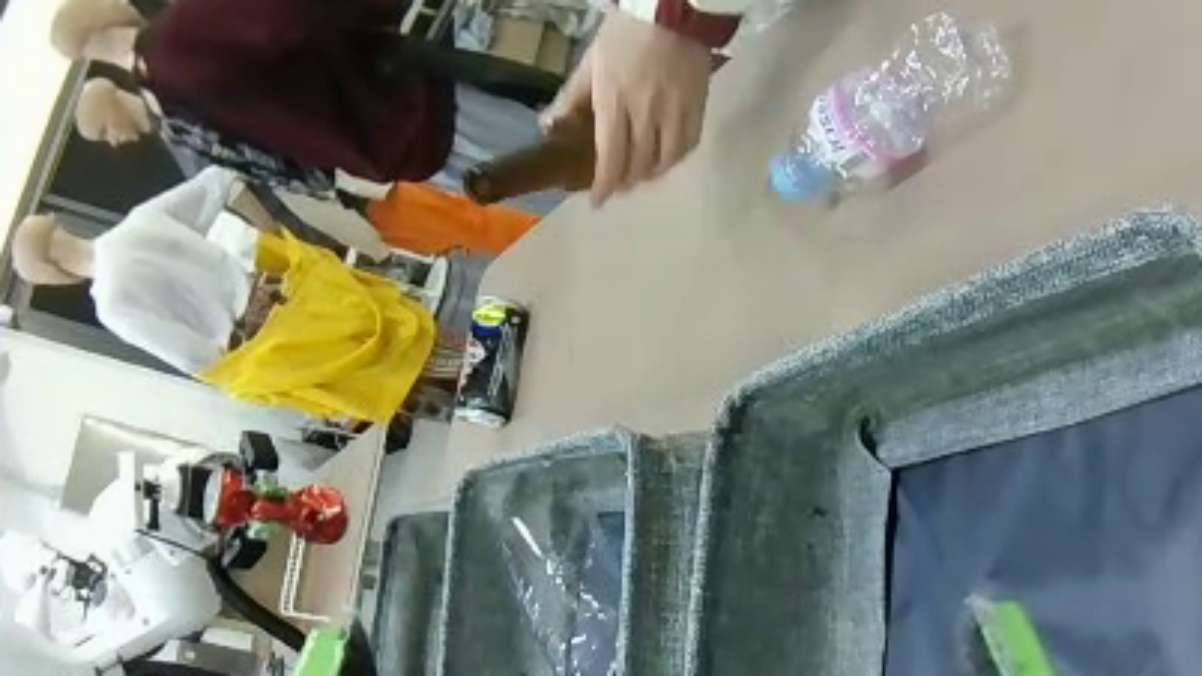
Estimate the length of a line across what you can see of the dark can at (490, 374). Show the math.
Physical size ≈ 12.9 cm
Opposite edges: (481, 422), (504, 301)
Size in pixels = √((504 - 481)² + (422 - 301)²) = 123 px
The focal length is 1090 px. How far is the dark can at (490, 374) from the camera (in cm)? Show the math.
Distance from the camera = focal length · physical size / size in pixels = 1090 · 12.9 / 123 = 114.3 cm
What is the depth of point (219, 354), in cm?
264.1
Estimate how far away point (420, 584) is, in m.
1.088
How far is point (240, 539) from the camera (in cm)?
101.5
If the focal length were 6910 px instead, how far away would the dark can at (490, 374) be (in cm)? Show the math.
Distance from the camera = focal length · physical size / size in pixels = 6910 · 12.9 / 123 = 724.7 cm
